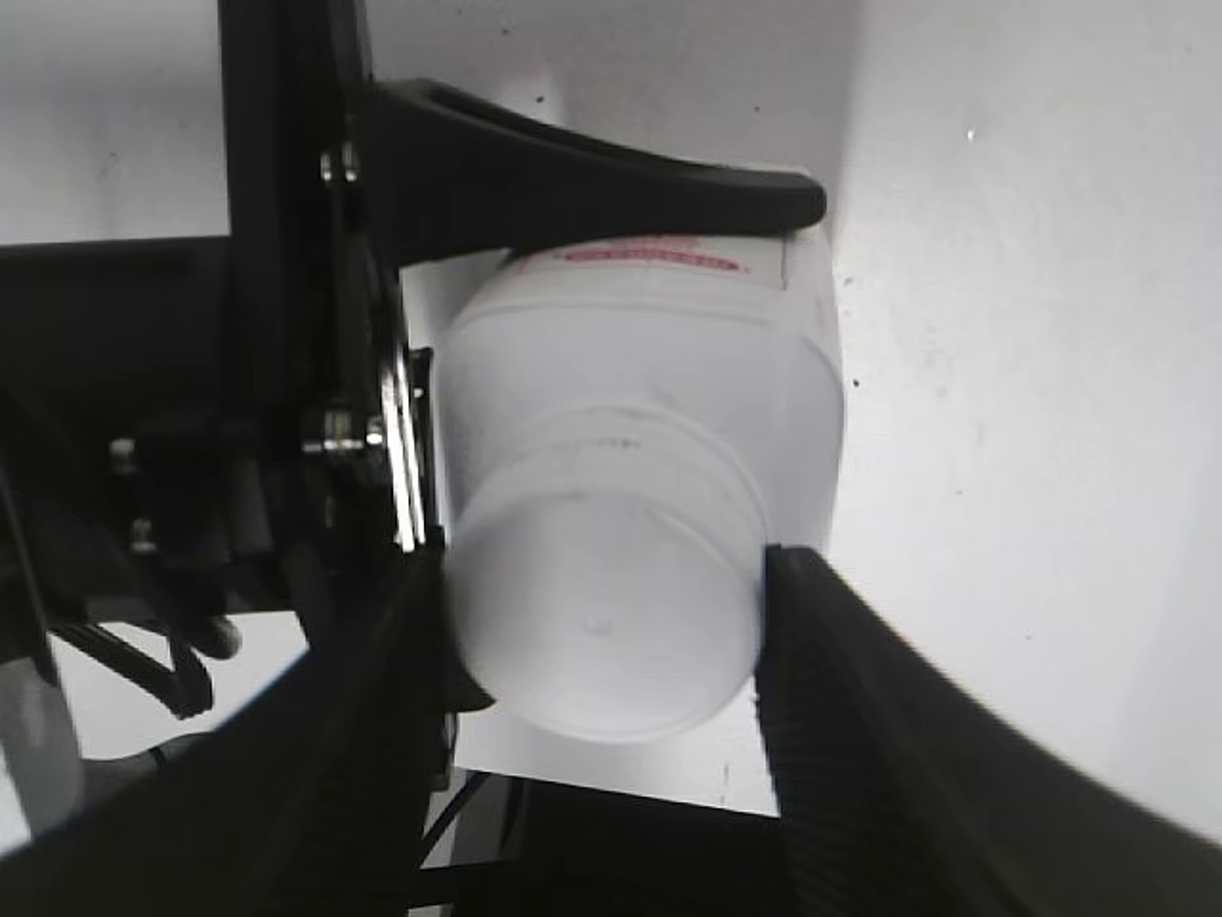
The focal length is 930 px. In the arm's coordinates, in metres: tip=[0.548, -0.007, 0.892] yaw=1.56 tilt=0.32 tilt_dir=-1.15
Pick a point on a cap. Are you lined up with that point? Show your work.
Cap: at (600, 612)
Spot straight below the gripper: (606, 620)
Offset right in the image ~ 0.002 m
Offset up in the image ~ 0.013 m
Image right, in the arm's axes = (cos(yaw), sin(yaw)) = (cos(1.56), sin(1.56)) = (0.011, 1.000)
Image up, in the arm's axes = (-sin(yaw), cos(yaw)) = (-1.000, 0.011)
Move = offset right * image right + offset up * image up = 0.002 * (0.011, 1.000) + 0.013 * (-1.000, 0.011) = (-0.013, 0.002) m
Goal = tip + move = (0.548, -0.007) + (-0.013, 0.002) = (0.535, -0.005) m
Distance to move = sqrt((-0.013)**2 + 0.002**2) = 0.013 m
Lined up (within 0.02 m)? 0.013 < 0.02, so yes
